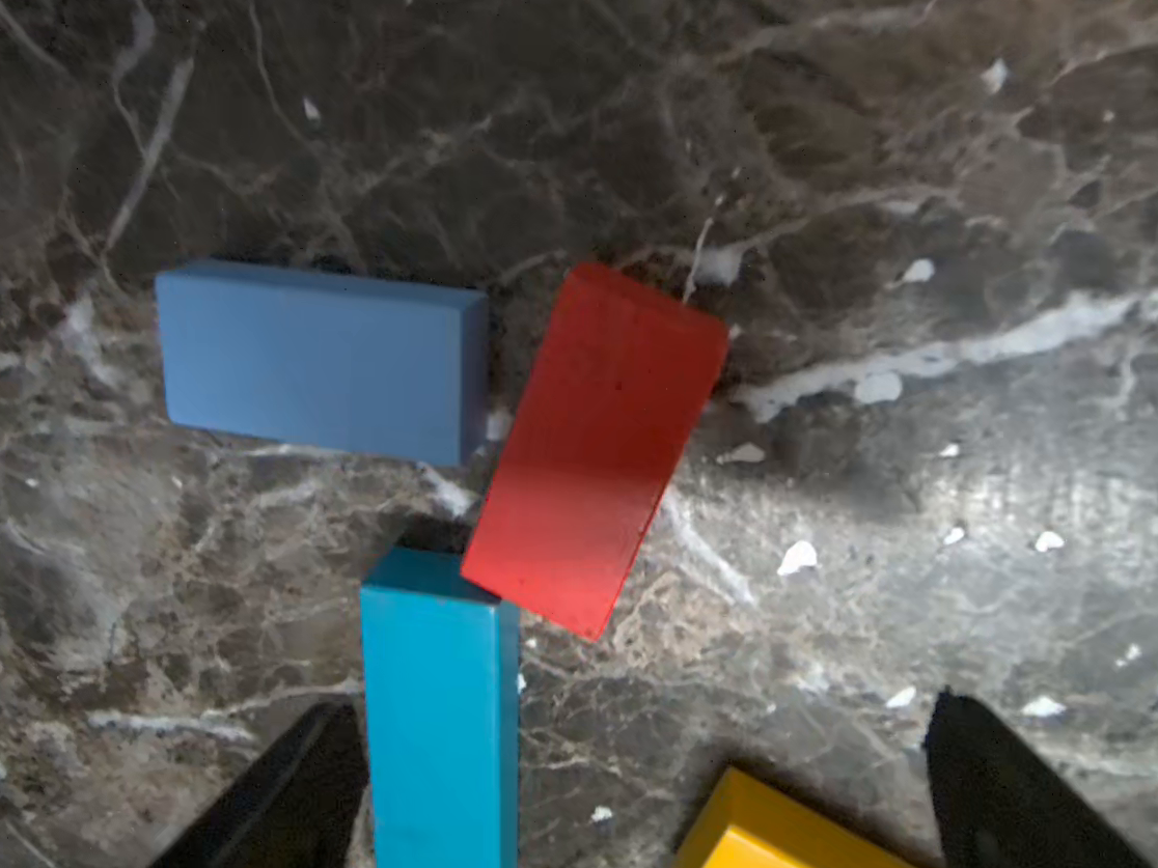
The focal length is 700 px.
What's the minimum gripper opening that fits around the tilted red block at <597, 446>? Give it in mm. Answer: roughly 29 millimeters
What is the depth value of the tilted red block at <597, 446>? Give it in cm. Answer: roughly 12.3 centimeters
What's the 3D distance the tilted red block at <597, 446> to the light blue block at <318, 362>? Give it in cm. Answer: roughly 5.3 centimeters
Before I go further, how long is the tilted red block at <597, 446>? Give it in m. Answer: roughly 0.064 meters
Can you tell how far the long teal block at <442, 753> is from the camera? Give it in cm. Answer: roughly 14.7 centimeters
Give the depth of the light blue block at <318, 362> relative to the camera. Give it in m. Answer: roughly 0.128 meters
